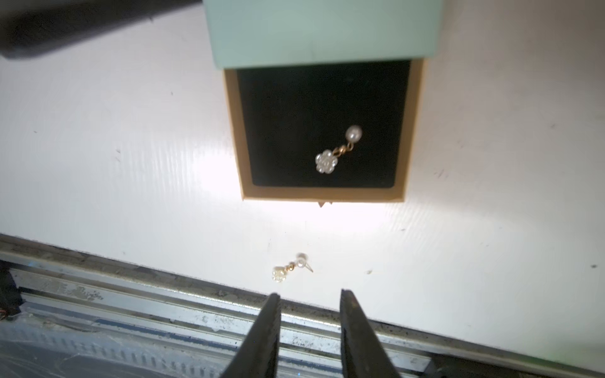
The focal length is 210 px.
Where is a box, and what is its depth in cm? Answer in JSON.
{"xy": [295, 106], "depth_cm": 11.6}
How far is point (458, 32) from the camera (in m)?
0.11
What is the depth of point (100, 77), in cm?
12.6
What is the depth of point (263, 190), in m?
0.13
